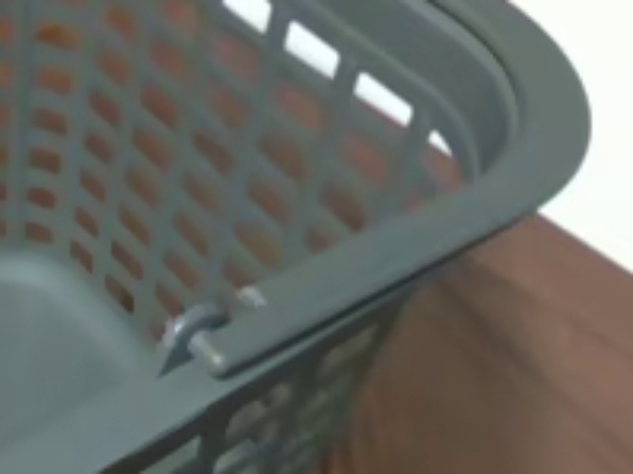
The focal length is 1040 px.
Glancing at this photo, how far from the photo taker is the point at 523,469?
21.87 inches

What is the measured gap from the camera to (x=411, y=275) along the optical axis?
253 millimetres

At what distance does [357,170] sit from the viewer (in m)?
0.385

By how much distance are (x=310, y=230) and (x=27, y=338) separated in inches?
7.80

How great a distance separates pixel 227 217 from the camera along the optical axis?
0.444 m

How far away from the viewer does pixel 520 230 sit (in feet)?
2.293

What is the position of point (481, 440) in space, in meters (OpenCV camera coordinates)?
(0.088, 0.110, 0.564)

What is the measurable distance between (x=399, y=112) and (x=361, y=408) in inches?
8.80

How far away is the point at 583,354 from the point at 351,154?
29.2 centimetres

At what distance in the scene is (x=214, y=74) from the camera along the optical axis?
0.421 meters

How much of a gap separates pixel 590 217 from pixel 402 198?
36.0 centimetres

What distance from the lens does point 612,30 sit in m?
0.637

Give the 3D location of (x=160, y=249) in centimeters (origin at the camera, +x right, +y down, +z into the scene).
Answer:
(-7.5, 0.6, 48.9)

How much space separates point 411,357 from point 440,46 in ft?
0.935

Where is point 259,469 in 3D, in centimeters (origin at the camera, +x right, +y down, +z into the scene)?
(-2.0, 7.8, 34.3)

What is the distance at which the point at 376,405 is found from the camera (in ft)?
1.852

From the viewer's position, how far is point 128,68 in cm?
45.6
